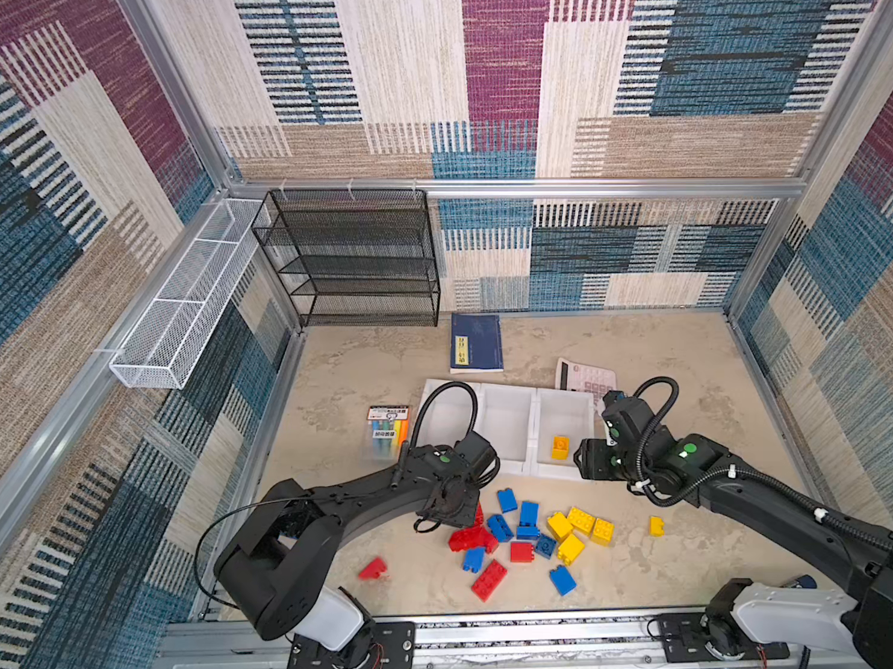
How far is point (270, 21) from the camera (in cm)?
73.7
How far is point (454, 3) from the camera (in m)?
0.718
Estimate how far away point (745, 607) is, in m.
0.627
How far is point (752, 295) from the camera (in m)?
1.184
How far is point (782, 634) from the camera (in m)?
0.583
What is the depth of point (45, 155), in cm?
57.7
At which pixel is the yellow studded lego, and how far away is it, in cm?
(580, 519), 86.7 cm
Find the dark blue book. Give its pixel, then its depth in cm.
(476, 337), 116.7 cm
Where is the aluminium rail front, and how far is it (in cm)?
(595, 659), 74.1 cm
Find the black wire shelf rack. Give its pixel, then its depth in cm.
(344, 257), 111.3 cm
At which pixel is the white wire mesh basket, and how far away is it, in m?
(156, 351), 0.711 m
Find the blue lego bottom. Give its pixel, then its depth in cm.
(563, 581), 80.7 cm
